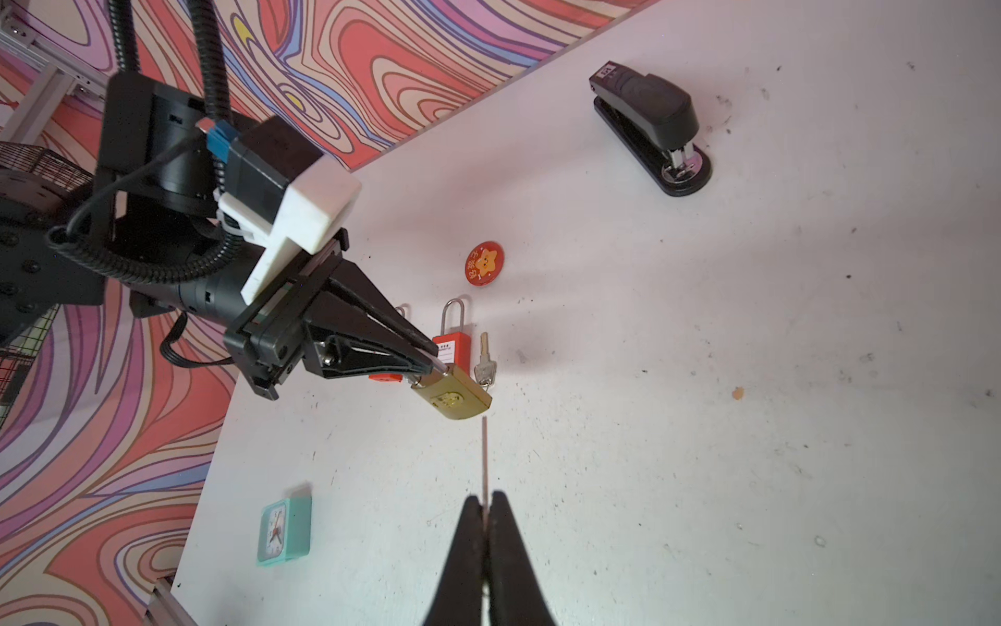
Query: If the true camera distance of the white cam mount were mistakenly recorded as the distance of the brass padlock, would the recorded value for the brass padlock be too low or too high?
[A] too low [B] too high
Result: [A] too low
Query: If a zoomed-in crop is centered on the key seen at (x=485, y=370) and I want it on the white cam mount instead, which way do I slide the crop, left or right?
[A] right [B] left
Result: [B] left
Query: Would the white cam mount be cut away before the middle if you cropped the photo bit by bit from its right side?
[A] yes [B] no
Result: [B] no
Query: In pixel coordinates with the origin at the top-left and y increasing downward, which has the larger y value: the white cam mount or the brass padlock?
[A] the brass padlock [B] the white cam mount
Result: [A] the brass padlock
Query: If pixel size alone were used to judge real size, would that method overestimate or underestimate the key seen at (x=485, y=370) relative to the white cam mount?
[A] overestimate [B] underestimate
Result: [B] underestimate
